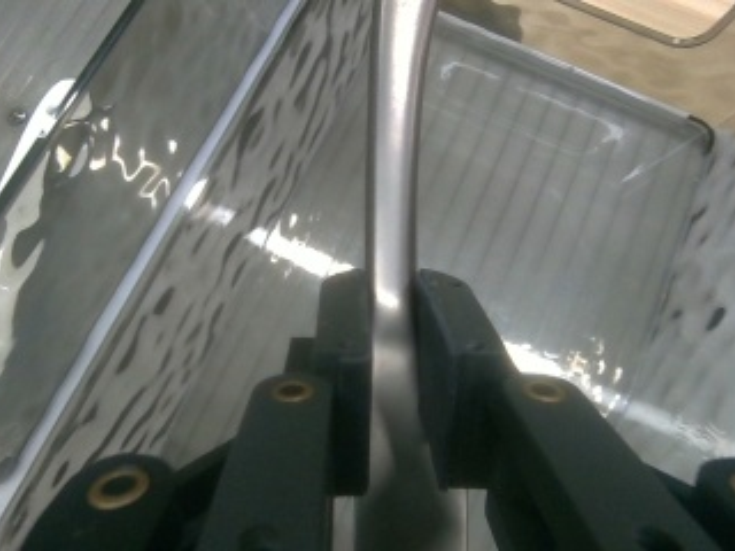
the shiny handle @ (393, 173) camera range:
9.2 centimetres
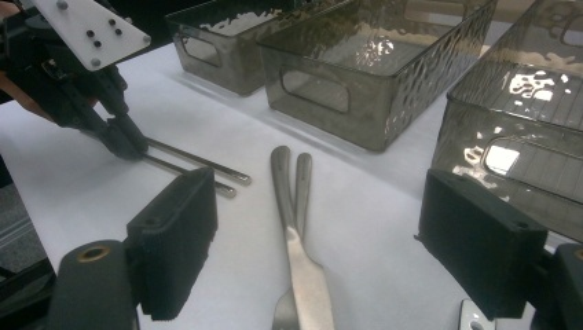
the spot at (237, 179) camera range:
26.9 centimetres
